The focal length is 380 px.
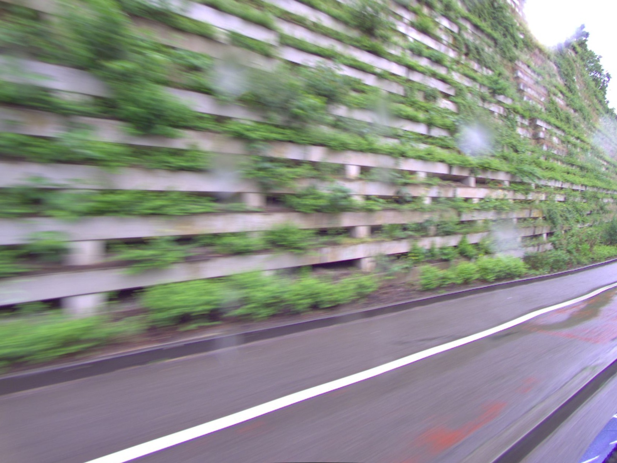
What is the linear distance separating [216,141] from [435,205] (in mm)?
5439

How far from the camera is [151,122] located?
5.14 m

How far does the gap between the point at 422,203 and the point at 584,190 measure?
14.6 metres

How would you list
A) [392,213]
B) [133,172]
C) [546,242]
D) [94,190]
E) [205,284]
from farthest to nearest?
[546,242], [392,213], [205,284], [133,172], [94,190]

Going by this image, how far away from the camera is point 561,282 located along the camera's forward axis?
9.33 metres

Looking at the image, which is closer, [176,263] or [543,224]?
[176,263]

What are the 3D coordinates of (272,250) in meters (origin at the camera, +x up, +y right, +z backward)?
(-0.28, -0.56, -5.99)

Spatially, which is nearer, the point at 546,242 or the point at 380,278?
the point at 380,278

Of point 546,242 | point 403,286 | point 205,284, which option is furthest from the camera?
point 546,242

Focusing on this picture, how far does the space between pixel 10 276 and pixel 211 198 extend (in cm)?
266

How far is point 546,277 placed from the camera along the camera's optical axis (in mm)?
9745

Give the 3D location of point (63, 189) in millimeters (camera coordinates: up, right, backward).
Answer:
(469, -2849, -4521)

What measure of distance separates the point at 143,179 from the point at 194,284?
154 cm

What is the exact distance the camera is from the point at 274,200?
6677 millimetres

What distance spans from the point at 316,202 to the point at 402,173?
310cm

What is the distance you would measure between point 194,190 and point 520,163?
36.6ft

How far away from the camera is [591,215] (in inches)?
720

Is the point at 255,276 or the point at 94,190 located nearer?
the point at 94,190

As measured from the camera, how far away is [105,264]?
4.60m

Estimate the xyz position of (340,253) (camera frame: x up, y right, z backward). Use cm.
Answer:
(-39, 59, -693)

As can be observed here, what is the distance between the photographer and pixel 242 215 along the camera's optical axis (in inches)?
228

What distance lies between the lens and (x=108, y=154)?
15.7 feet

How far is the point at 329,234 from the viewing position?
7.03 m
